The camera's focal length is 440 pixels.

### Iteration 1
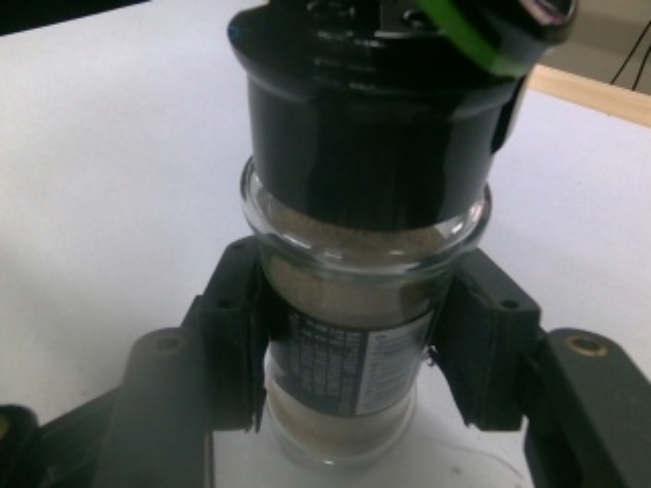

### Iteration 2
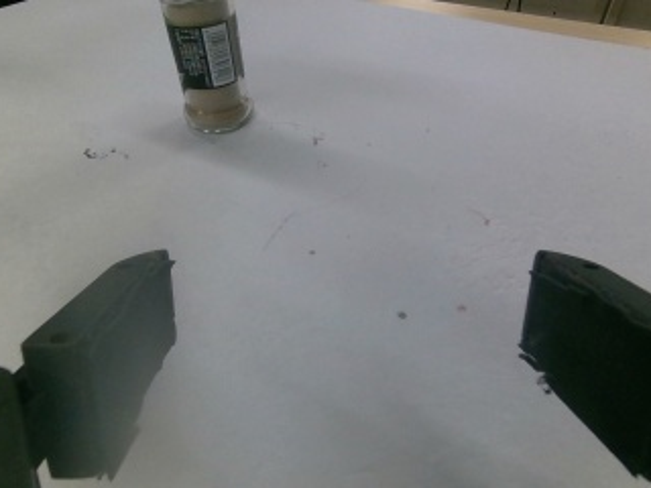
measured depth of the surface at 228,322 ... 0.160 m
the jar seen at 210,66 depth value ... 0.229 m
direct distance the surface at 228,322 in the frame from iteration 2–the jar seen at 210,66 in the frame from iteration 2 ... 0.142 m
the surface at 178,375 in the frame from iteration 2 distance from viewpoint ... 0.146 m
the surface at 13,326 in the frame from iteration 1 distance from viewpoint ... 0.143 m
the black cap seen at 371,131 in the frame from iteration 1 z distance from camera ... 0.045 m
